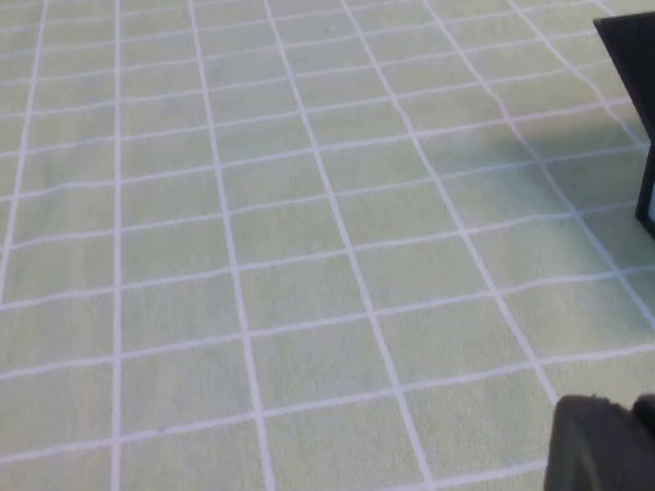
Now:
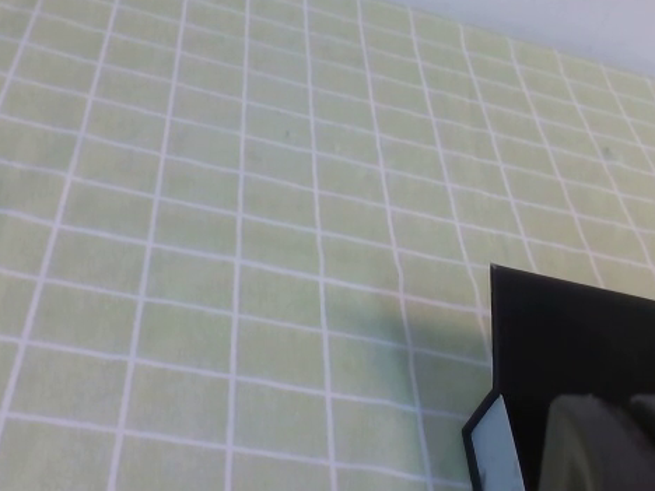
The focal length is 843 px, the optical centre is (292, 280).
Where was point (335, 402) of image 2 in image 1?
[473, 236]
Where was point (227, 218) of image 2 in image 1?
[290, 119]
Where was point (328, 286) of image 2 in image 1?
[422, 138]
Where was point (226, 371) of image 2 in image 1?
[340, 247]
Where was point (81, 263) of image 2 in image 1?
[154, 204]
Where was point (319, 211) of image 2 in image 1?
[387, 80]
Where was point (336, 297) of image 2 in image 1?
[435, 145]
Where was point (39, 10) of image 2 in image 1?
[46, 21]
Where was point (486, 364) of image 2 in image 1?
[636, 146]
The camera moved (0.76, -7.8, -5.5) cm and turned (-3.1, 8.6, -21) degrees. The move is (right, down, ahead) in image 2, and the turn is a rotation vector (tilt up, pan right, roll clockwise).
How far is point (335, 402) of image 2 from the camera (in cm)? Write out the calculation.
Same point in image 1: (473, 236)
Lens distortion: small
With the camera's turn undone = (473, 236) rotated by (3.1, -8.6, 21) degrees = (359, 236)
Disparity in y = 236 - 402 = -166 px
Pixels from centre = 236 - 280 = -44 px
Depth = (focal length × move down - pixels from centre × move ahead) / disparity = (843 × (-7.8) - (-44) × (-5.5)) / (-166) = (-6575.4 - 242) / (-166) = -6817.4 / (-166) = 41.1 cm
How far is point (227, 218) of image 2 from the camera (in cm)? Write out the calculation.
Same point in image 1: (290, 119)
Lens distortion: small
With the camera's turn undone = (290, 119) rotated by (3.1, -8.6, 21) degrees = (232, 58)
Disparity in y = 58 - 218 = -160 px
Pixels from centre = 58 - 280 = -222 px
Depth = (focal length × move down - pixels from centre × move ahead) / disparity = (843 × (-7.8) - (-222) × (-5.5)) / (-160) = (-6575.4 - 1221) / (-160) = -7796.4 / (-160) = 48.7 cm
